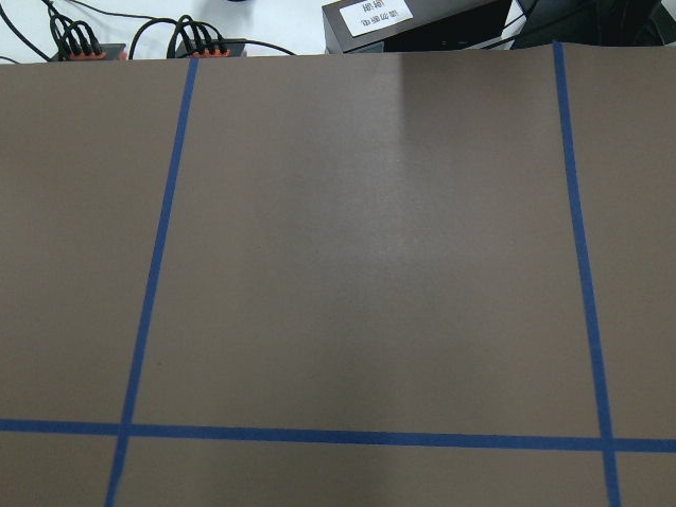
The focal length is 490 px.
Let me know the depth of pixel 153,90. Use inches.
21.3 in or so.
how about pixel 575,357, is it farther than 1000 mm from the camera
No
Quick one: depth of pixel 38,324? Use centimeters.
Around 45.7 cm.
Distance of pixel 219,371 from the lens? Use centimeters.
The camera is 43.2 cm from pixel 219,371.
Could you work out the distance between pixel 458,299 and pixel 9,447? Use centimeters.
About 41.3 cm apart.
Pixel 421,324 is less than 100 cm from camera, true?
Yes
